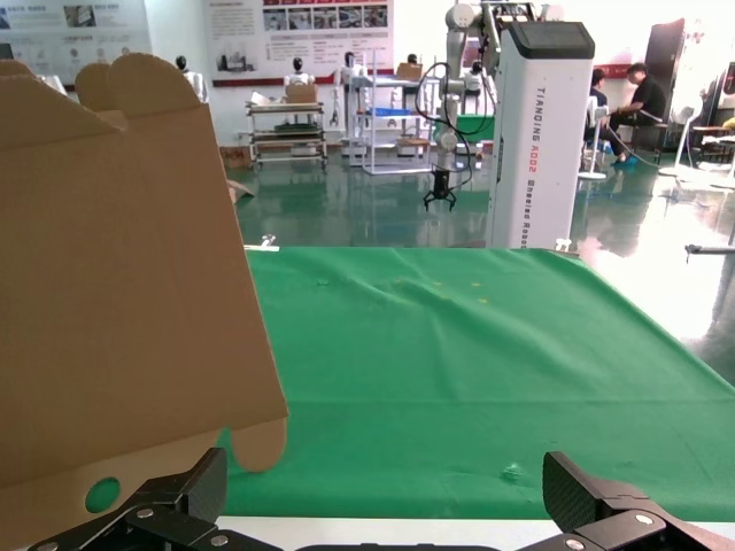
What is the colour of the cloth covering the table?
Green
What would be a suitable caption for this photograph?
A gripper faces a covered table and a piece of cardboard in a robotics workspace.
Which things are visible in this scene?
The scene shows a piece of cardboard, a cloth-covered table, black gripper fingers, a robot arm, a white machine, shelving, wall posters and seated people.
The white machine cabinet at column 539, row 131 or point column 66, row 49, which one's closer?
the white machine cabinet at column 539, row 131
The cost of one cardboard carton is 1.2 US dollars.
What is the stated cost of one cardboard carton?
The stated cost of one cardboard carton is 1.2 US dollars.
